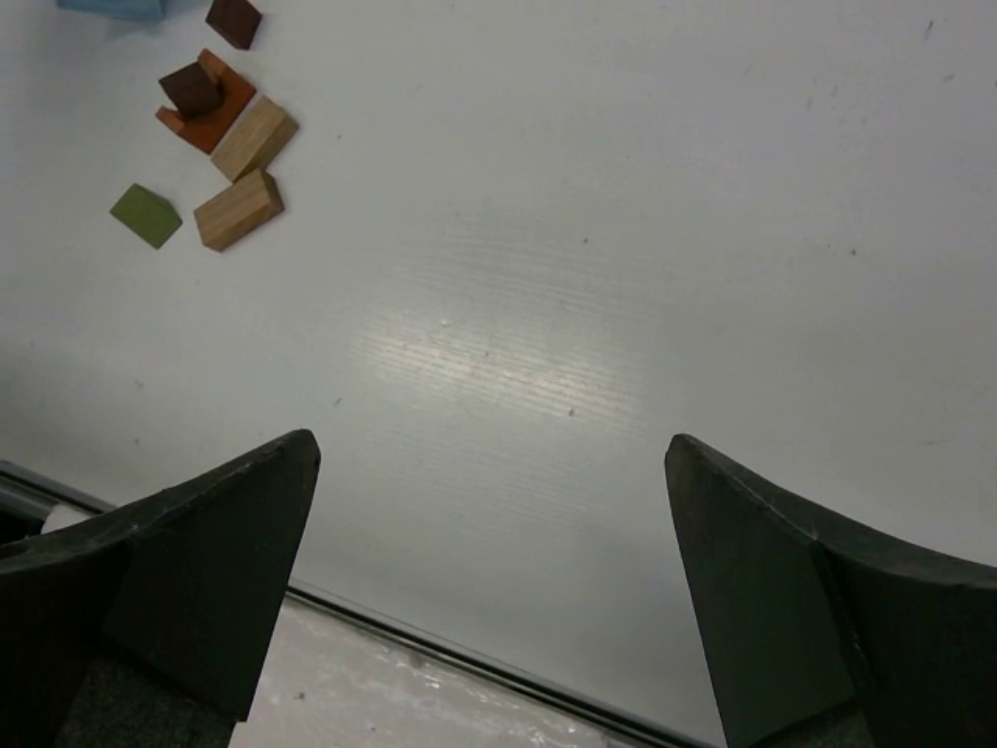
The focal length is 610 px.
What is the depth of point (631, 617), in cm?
30.4
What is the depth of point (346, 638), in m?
0.345
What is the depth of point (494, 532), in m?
0.332
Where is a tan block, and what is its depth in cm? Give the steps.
Location: (237, 211)
Edges: (201, 235), (275, 186)
Apparent span = √((275 - 201)² + (235 - 186)²) = 89 px
Physical span ≈ 6.2 cm
Depth = focal length × physical span / apparent span = 610 × 6.2 / 89 = 42.5 cm
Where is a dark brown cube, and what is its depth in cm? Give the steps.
Location: (192, 89)
Edges: (174, 100), (214, 80)
Apparent span = √((214 - 174)² + (100 - 80)²) = 45 px
Physical span ≈ 3.0 cm
Depth = focal length × physical span / apparent span = 610 × 3.0 / 45 = 40.7 cm
